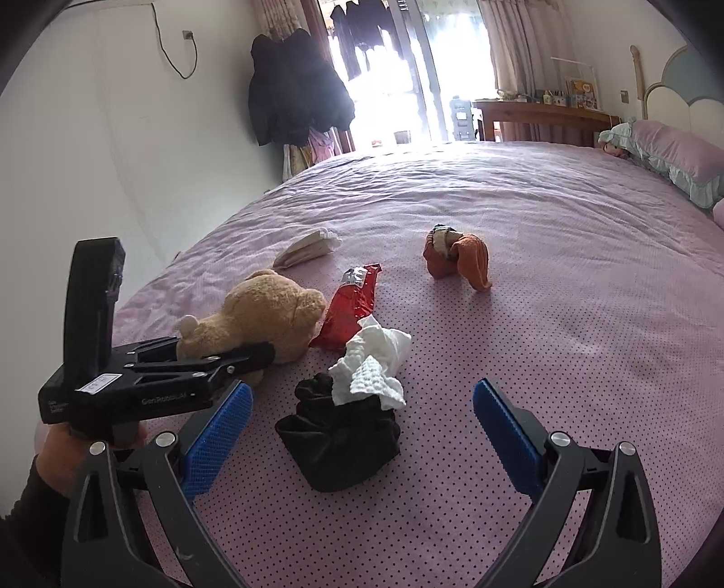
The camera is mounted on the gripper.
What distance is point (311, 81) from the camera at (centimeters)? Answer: 153.4 cm.
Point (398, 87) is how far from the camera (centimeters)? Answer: 190.4 cm.
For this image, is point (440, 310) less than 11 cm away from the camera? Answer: No.
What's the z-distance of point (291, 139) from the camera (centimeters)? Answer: 179.1 cm.
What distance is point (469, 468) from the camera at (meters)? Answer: 0.127 m.
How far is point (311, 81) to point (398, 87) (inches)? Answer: 33.1 in.
